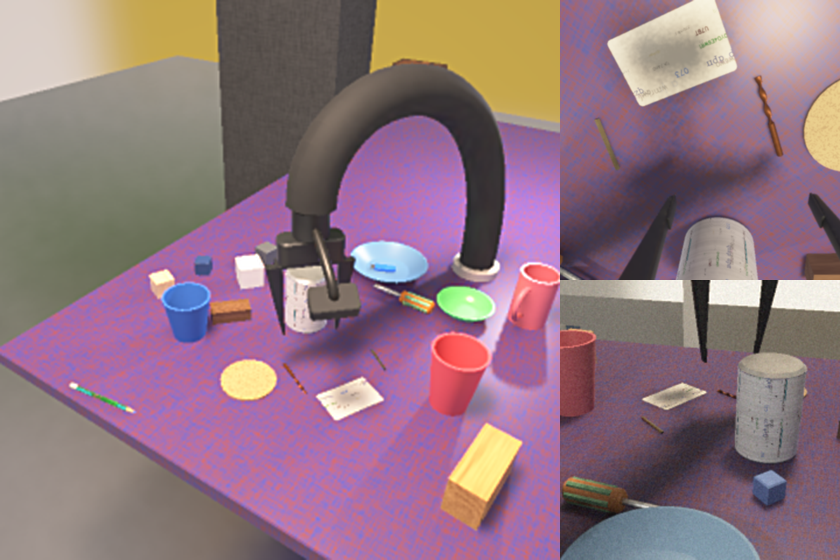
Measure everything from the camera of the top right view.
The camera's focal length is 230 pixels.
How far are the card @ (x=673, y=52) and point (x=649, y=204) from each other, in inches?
6.0in or so.
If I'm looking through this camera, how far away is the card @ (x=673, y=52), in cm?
17.7cm or so.
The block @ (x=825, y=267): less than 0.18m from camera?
nope
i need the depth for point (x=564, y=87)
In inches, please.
The camera is 7.9in from point (x=564, y=87).
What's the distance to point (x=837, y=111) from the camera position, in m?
I'd estimate 0.178m.
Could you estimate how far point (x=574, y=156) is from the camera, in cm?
Roughly 22.9cm.
